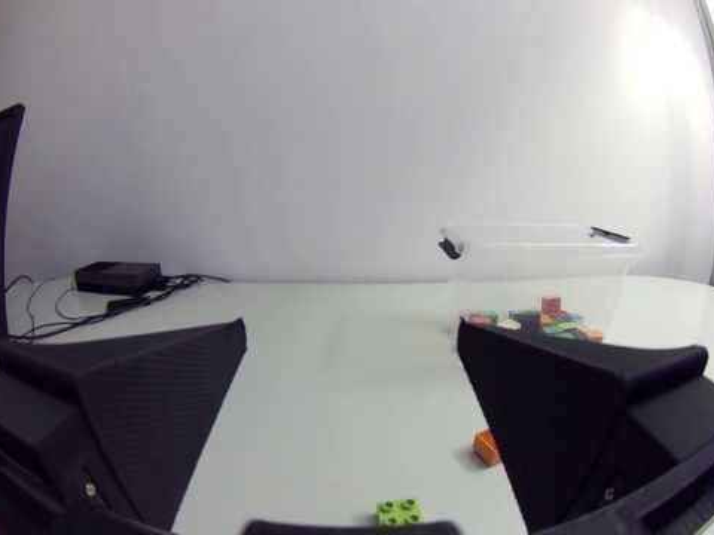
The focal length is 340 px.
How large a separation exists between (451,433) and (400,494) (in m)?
0.10

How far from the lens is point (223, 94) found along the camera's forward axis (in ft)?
2.30

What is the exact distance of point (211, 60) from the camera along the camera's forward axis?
0.67 metres

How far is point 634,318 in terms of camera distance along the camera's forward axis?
509mm

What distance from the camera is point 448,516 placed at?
0.691 ft

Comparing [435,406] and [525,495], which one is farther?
[435,406]

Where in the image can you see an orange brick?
[487, 445]

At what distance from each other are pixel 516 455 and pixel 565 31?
41.02 inches

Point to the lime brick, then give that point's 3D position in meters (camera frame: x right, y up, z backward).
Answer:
[400,511], at (0.033, -0.185, -0.204)

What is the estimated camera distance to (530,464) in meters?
0.07

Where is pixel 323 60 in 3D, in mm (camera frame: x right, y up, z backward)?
(-77, 484, -680)

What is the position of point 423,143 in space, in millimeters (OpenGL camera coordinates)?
(155, 286, -735)

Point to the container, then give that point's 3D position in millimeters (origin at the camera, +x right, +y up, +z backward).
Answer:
[540,266], at (225, -2, -371)

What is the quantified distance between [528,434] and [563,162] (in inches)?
35.02

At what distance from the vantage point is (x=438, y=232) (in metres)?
0.79

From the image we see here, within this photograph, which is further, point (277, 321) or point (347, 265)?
point (347, 265)

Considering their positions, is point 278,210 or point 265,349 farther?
point 278,210

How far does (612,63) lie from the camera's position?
643 millimetres

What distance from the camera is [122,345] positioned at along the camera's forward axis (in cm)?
6.1

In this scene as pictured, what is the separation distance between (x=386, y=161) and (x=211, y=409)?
0.73m
